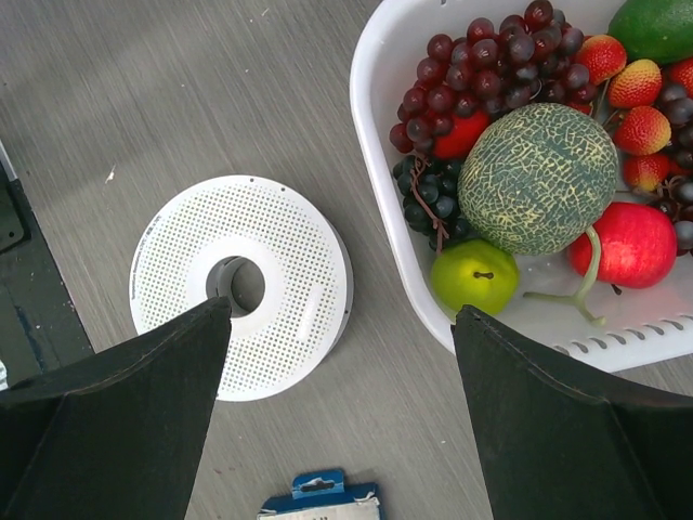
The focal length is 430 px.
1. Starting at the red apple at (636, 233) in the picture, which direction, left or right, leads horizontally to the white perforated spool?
left
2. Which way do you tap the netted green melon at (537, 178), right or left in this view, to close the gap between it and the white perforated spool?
left
